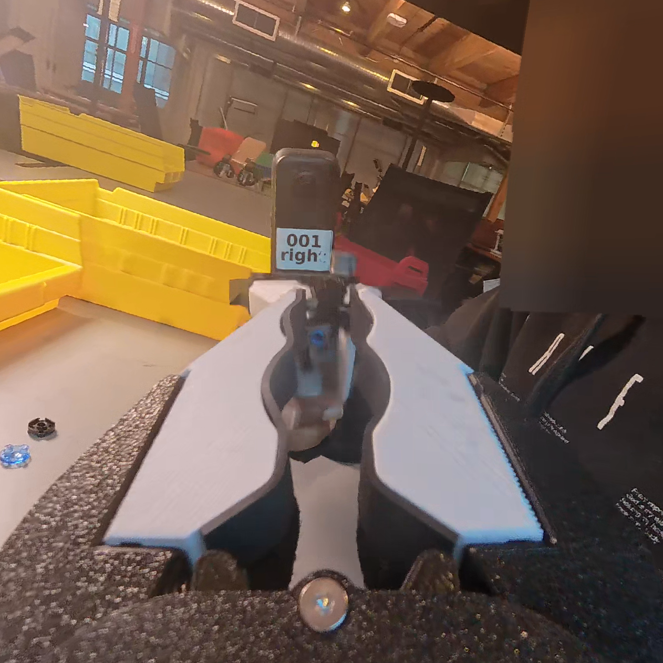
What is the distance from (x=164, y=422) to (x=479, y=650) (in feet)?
0.21

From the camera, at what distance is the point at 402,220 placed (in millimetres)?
1452

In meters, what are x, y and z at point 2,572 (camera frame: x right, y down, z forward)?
(-0.048, 0.036, 0.062)

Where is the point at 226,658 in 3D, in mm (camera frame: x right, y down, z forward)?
(-12, 37, 47)

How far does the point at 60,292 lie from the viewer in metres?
0.42

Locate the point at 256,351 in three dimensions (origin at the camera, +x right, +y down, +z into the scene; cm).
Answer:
(-1.8, 0.5, 10.3)

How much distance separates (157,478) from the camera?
0.07 meters

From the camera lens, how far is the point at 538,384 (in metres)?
0.27

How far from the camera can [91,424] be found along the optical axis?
1.042ft

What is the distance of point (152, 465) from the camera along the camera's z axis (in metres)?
0.07

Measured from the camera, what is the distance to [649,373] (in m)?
0.21

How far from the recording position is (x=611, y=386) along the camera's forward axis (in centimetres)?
23.0

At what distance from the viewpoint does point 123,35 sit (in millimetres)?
4524
